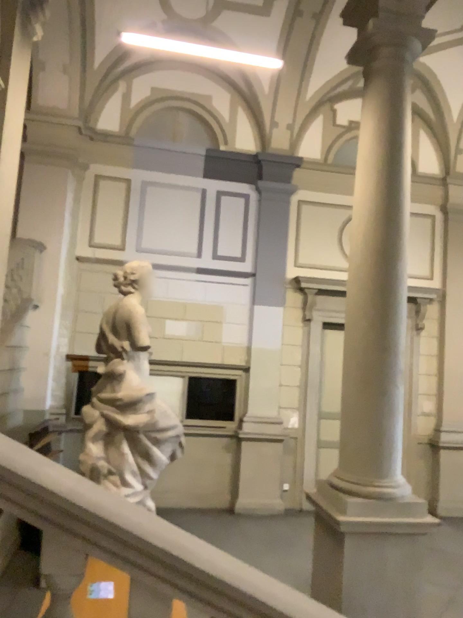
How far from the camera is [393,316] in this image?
4383 millimetres

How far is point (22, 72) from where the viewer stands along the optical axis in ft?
13.5

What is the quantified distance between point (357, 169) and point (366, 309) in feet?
4.38

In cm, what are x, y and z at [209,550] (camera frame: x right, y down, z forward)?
(-7, 77, 161)

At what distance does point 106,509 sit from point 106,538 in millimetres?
80

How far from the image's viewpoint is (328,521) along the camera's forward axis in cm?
442

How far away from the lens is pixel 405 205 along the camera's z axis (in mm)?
4566

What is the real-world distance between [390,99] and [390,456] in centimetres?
317

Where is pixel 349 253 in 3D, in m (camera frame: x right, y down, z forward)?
(1.09, -0.50, 4.71)

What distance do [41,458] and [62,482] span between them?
5.7 inches

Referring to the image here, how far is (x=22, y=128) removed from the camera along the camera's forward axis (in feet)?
14.4

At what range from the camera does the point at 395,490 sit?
429 centimetres

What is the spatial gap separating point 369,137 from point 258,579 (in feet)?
13.4

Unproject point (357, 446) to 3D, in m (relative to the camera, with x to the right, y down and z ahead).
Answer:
(1.07, 1.20, 4.38)

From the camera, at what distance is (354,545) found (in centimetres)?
415

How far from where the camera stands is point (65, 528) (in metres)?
1.50

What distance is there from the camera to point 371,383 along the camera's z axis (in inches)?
173

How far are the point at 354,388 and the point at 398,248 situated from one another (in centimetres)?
128
